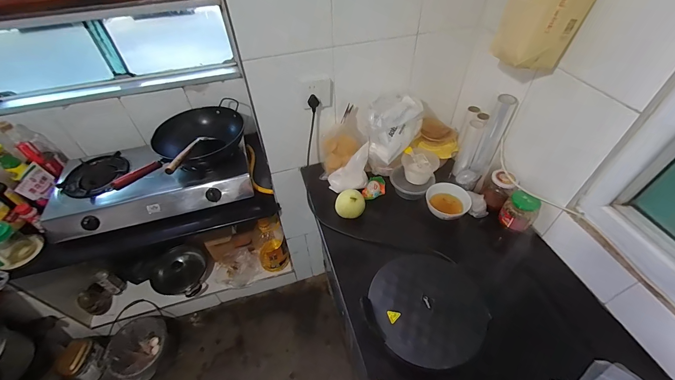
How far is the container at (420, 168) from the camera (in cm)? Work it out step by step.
Edges: (401, 163), (440, 163)
Actual size ≈ 12.4 cm
Size in pixels = 440 - 401 = 39 px
Focal length ≈ 300 px
Depth = focal length × actual size / size in pixels = 300 × 12.4 / 39 = 95.4 cm
